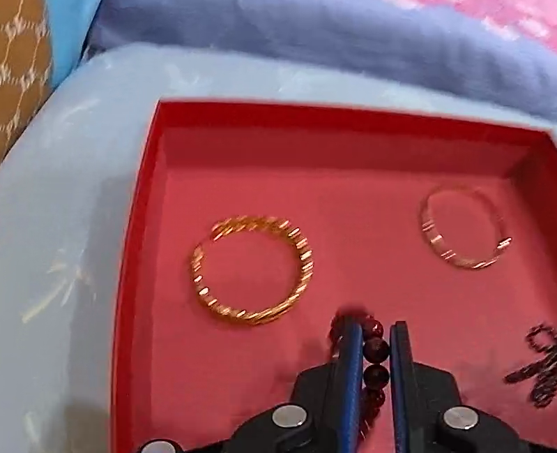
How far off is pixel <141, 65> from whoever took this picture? Approximately 307 millimetres.
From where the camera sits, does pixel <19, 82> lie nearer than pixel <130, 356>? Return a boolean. False
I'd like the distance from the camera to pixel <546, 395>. Approximately 133 millimetres.
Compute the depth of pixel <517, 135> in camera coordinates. Approximately 234 millimetres.
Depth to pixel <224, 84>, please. Approximately 299 millimetres.
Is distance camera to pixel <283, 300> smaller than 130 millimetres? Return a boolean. False
